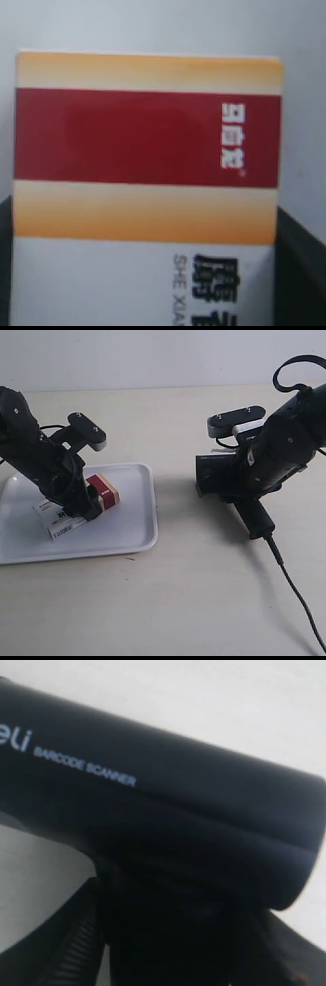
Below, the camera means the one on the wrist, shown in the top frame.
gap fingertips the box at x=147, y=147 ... 3 centimetres.
